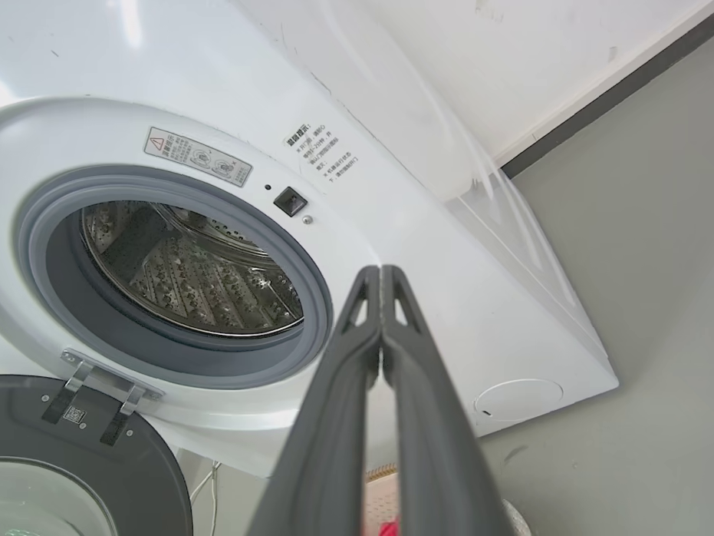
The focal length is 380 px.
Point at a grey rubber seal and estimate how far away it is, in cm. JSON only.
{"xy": [182, 356], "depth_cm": 53.6}
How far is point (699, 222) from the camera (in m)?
0.548
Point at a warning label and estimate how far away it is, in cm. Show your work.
Position in the image: (168, 145)
Edges: (147, 138), (248, 174)
Span in pixels = sqrt((248 - 147)**2 + (174 - 138)**2) = 107 px
Physical span ~ 8.2 cm
Depth = focal length * physical span / span in pixels = 380 * 8.2 / 107 = 29.1 cm
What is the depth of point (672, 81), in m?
0.738
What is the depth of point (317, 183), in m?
0.294
